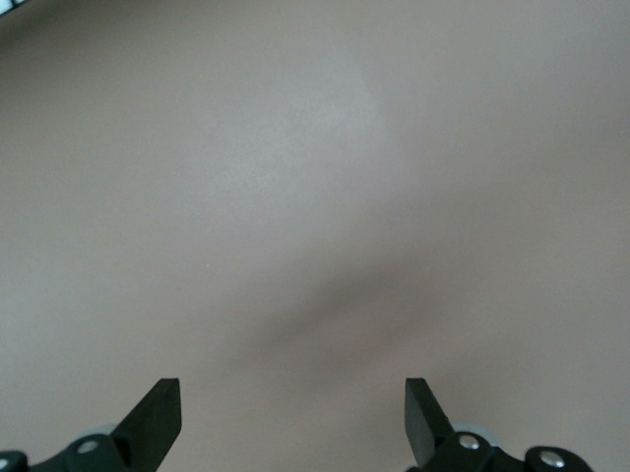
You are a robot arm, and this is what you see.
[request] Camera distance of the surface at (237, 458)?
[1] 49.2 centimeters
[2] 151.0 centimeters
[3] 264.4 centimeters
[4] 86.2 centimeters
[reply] 1
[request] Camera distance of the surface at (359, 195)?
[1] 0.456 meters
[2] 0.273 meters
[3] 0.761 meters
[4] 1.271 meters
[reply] 1
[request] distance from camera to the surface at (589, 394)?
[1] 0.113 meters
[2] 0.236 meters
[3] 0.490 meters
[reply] 3
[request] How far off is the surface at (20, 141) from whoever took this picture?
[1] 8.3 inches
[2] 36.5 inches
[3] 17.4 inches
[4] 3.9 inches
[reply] 3
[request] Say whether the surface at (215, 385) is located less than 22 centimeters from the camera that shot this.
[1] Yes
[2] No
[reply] 2
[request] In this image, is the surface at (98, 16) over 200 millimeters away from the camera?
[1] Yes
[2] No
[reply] 1
